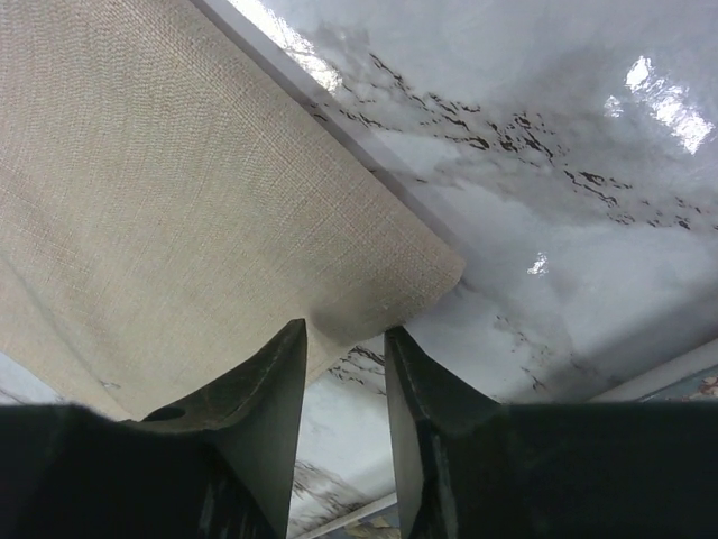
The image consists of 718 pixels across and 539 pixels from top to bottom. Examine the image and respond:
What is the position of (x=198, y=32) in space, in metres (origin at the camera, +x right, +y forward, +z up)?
(-0.042, 0.111, 0.061)

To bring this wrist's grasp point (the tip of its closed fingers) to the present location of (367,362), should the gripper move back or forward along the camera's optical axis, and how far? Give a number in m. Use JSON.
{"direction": "forward", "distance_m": 0.019}

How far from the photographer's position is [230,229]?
14.6 centimetres

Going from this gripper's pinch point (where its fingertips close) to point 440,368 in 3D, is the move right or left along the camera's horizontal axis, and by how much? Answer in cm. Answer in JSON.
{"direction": "right", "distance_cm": 2.4}

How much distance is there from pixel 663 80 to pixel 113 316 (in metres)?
0.213

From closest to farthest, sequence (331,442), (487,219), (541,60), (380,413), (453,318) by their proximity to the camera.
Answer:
(541,60) < (487,219) < (453,318) < (380,413) < (331,442)

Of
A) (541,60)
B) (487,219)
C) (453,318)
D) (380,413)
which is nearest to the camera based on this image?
(541,60)

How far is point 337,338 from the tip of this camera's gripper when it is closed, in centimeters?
1.1

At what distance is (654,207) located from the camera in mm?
107

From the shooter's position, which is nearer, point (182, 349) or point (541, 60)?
point (541, 60)

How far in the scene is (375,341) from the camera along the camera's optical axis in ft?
0.529

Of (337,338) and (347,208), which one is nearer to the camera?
(347,208)

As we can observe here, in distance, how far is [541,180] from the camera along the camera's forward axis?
111 millimetres

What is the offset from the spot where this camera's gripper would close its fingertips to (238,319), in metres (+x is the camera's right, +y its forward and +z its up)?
(-0.043, 0.024, 0.001)

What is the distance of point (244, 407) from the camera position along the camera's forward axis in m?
0.077

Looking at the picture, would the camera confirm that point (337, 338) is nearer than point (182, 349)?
Yes

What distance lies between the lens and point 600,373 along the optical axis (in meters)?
0.139

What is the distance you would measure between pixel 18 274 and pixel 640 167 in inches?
9.49

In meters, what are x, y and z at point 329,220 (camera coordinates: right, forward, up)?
(-0.010, 0.128, 0.015)

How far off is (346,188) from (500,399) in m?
0.096

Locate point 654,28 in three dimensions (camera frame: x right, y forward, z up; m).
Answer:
(0.059, 0.088, 0.049)

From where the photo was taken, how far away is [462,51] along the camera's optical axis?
10.0cm

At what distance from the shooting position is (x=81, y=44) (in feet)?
0.398

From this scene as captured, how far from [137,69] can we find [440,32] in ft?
0.268

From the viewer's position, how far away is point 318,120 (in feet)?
0.392

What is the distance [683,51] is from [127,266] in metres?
0.188

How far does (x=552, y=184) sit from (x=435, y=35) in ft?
0.152
